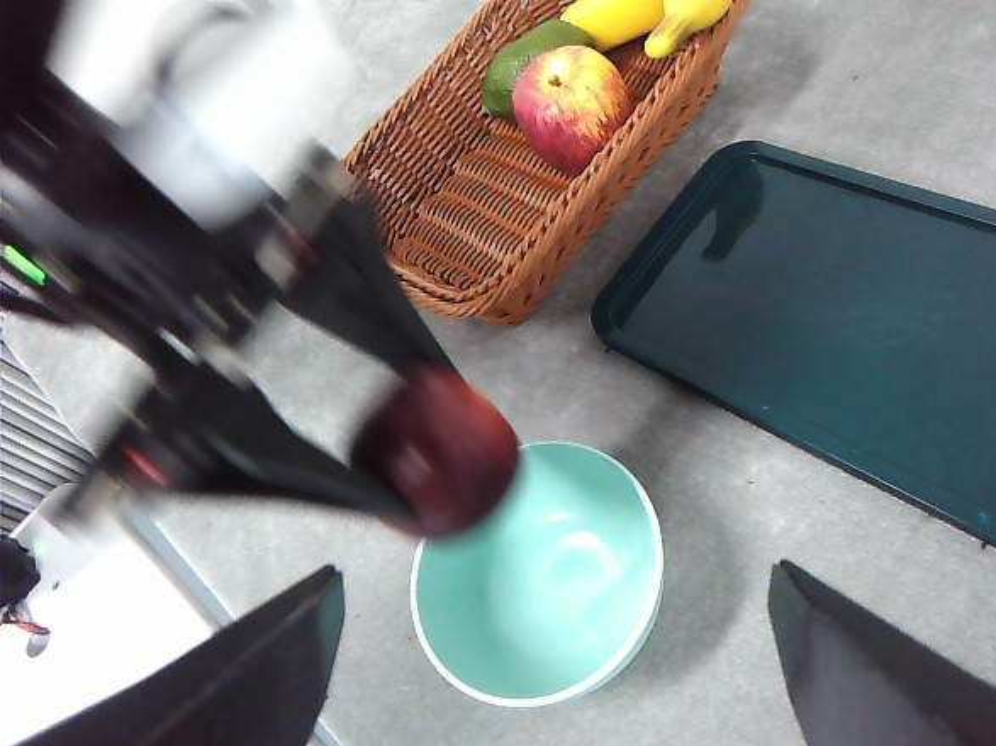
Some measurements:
Pushing it away from the image centre, which direction does the dark tray @ <864, 329> go: left or right?
(A) left
(B) right
(B)
Turned upside down by a half turn, would the image show the dark tray @ <864, 329> in its right half?
(A) no
(B) yes
(A)
